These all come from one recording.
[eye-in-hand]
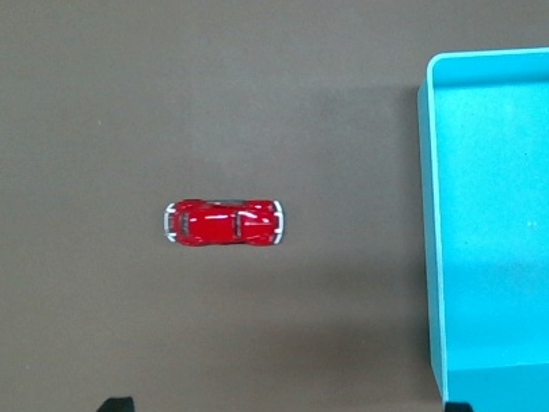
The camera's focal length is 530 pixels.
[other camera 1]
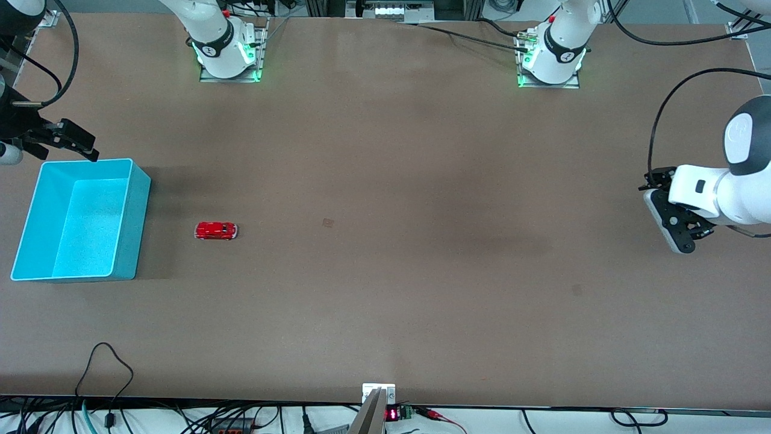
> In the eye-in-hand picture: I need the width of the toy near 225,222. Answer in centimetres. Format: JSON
{"result_cm": 4.3}
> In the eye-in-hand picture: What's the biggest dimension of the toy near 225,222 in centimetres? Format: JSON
{"result_cm": 12.4}
